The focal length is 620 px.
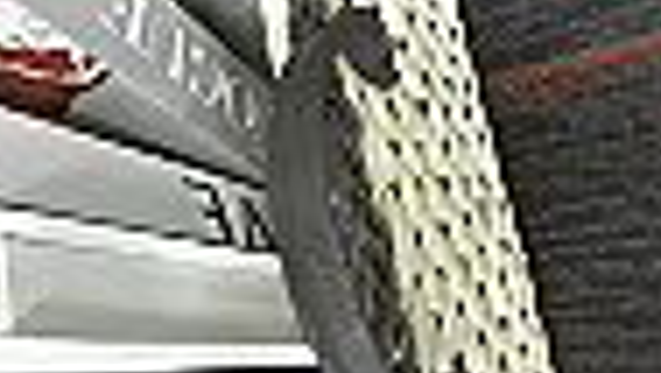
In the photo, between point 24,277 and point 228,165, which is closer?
point 24,277

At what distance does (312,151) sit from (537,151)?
0.676 ft

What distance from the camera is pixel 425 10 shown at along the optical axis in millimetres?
284

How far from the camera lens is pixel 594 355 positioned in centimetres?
30.8

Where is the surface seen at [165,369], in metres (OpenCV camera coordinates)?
(-0.043, 0.048, 0.163)

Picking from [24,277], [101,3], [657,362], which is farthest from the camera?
[657,362]

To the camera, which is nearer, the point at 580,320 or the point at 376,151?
the point at 376,151

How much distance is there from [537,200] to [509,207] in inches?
0.58

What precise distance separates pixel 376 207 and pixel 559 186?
0.154 metres

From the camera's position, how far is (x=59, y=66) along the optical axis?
7.79 inches

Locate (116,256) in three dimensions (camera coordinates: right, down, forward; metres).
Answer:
(-0.058, 0.019, 0.167)

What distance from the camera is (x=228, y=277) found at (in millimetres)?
194

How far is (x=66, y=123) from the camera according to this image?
22.8cm

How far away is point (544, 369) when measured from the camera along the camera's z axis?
0.978ft

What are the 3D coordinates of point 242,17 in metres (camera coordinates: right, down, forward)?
(-0.040, -0.078, 0.282)

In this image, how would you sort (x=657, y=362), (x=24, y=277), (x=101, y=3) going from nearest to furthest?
1. (x=24, y=277)
2. (x=101, y=3)
3. (x=657, y=362)

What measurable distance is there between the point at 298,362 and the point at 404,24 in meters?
0.144

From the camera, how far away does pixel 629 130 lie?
0.971 ft

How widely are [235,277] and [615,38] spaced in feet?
0.729

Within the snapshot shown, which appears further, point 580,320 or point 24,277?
point 580,320

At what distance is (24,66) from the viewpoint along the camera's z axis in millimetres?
198

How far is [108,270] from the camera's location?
0.534 feet

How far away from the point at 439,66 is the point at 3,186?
188mm
